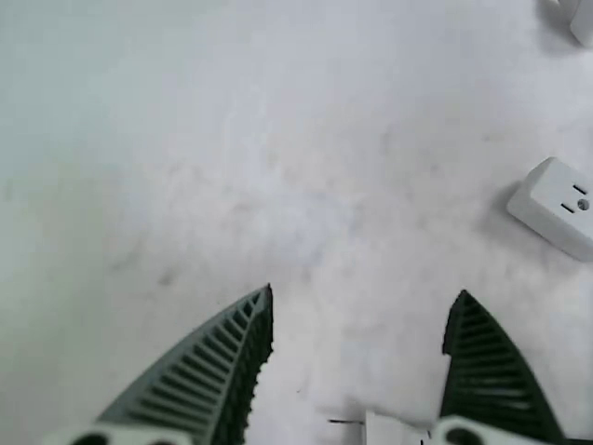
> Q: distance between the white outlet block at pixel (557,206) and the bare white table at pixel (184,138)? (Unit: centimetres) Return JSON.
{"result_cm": 17.4}
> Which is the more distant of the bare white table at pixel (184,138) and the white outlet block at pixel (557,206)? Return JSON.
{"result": "bare white table"}
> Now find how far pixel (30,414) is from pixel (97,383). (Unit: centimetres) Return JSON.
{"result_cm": 2.9}
